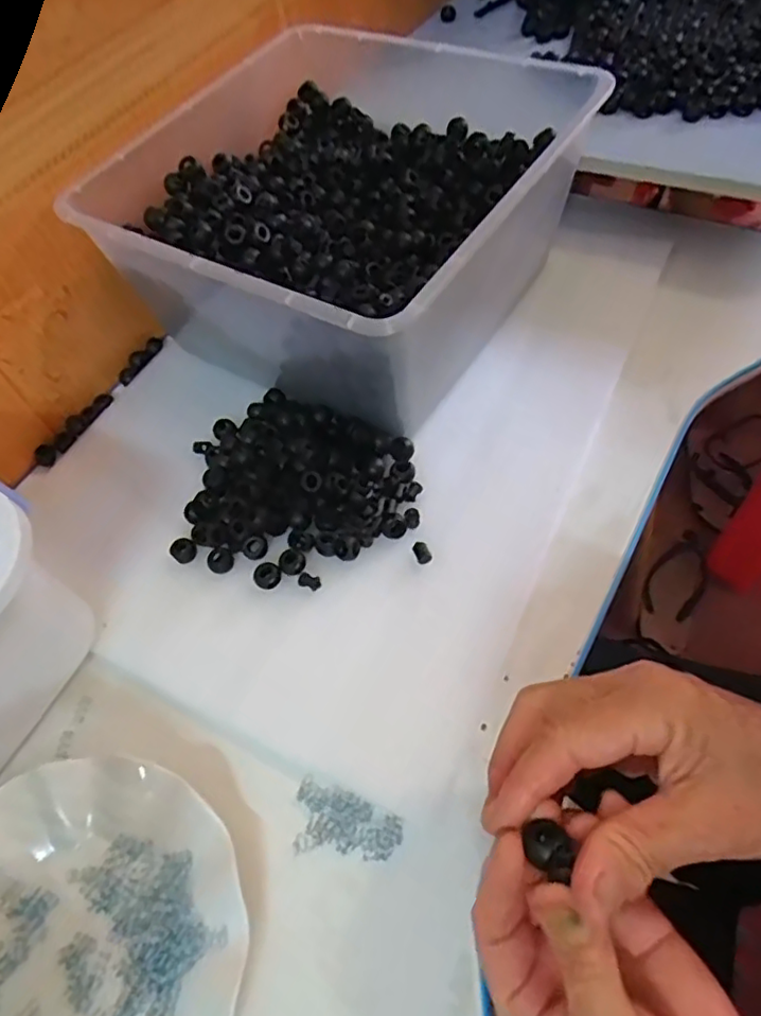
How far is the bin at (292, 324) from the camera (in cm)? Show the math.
Edge pixels: (63, 192), (478, 356)
Real size ≈ 35.7 cm
Size in pixels = √((478 - 63)² + (356 - 192)²) = 446 px
Focal length ≈ 630 px
Distance = focal length · real size / size in pixels = 630 · 35.7 / 446 = 50.4 cm
